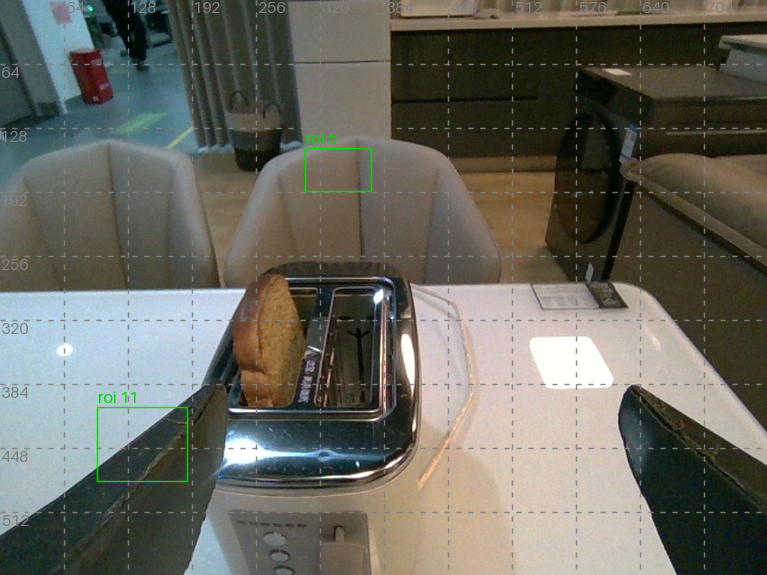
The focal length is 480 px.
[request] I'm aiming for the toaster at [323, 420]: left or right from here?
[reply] left
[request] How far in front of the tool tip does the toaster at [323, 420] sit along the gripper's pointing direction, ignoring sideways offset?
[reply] about 0.138 m
